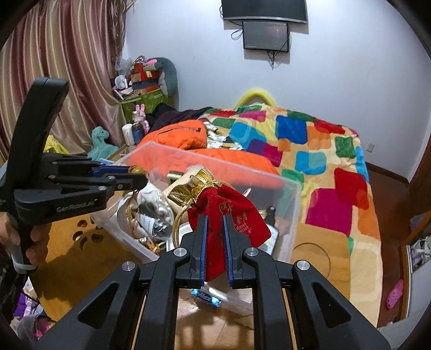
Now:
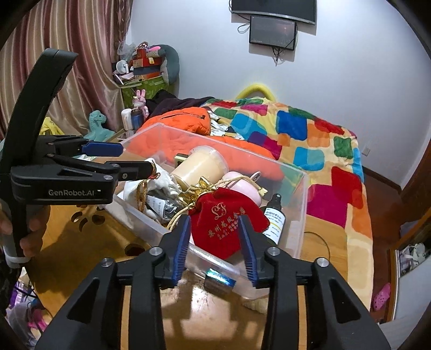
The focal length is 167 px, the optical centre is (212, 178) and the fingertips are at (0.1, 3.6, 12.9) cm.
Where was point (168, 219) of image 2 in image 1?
[158, 238]
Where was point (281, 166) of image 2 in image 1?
[273, 178]
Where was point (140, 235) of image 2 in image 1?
[135, 253]
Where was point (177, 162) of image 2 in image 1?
[169, 180]
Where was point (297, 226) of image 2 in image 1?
[290, 241]
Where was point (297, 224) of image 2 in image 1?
[290, 238]
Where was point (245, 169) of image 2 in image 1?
[240, 181]
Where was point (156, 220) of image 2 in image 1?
[147, 239]
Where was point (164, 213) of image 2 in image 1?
[153, 231]
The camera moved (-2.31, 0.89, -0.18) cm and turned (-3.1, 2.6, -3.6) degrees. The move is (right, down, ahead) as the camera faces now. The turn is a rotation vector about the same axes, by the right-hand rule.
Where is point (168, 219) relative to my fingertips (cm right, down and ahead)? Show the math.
In image 1: (158, 238)
Lens distortion: too large to triangulate
Estimated depth ≈ 16.9 cm
Right of the camera ≈ -4.7 cm
Down from the camera ≈ 4.4 cm
Offset = (right, down, depth) - fingertips = (-4.7, 4.4, 16.9) - (0.1, 3.6, 12.9) = (-4.8, 0.8, 4.0) cm
Between the fingers? no
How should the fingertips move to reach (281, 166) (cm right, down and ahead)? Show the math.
In image 1: (273, 178)
Lens distortion: too large to triangulate
Estimated depth ≈ 20.7 cm
Right of the camera ≈ 9.1 cm
Down from the camera ≈ -1.7 cm
Offset = (right, down, depth) - fingertips = (9.1, -1.7, 20.7) - (0.1, 3.6, 12.9) = (9.0, -5.3, 7.8) cm
Between the fingers? no
